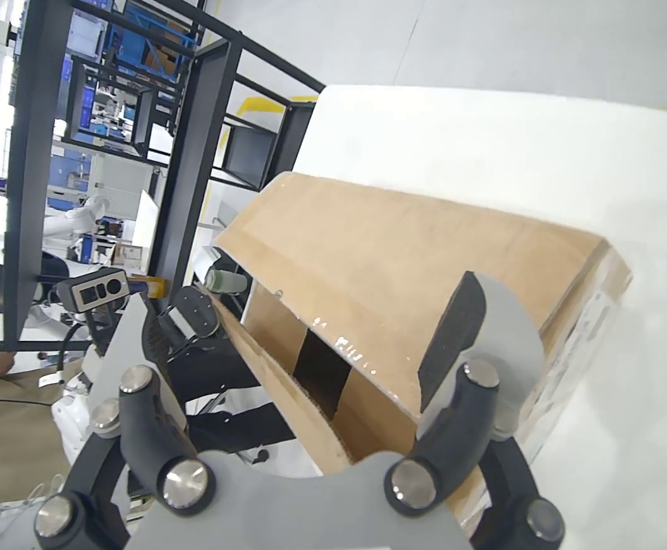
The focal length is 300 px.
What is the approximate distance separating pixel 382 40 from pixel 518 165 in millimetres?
1300

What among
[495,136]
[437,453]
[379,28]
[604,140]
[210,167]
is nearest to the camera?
[437,453]

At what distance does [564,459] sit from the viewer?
0.893 feet

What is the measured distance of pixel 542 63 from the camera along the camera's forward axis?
817mm

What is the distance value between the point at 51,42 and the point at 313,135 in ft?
1.826

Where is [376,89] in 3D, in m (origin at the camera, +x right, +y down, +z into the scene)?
(0.067, -0.290, 0.468)

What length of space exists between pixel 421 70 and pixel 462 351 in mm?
1320

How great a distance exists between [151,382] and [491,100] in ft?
1.345

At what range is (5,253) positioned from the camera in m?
0.519

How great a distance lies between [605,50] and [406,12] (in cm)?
78.9

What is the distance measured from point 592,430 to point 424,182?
0.987 feet

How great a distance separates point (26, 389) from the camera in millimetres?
722

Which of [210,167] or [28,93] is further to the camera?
[210,167]

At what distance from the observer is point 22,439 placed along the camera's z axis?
2.153 ft

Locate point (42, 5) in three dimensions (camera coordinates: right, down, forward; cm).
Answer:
(-49.3, -45.7, 41.2)

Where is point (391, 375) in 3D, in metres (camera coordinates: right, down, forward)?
(0.029, 0.054, 0.166)

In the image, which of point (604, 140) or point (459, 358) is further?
point (604, 140)

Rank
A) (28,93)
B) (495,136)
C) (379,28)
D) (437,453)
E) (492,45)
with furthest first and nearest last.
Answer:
(379,28), (492,45), (28,93), (495,136), (437,453)

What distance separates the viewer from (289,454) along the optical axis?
142.5 cm

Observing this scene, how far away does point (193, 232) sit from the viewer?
73.3 cm

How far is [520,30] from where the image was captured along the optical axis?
33.95 inches

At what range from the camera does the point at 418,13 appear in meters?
1.134

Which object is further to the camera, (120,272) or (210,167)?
(210,167)
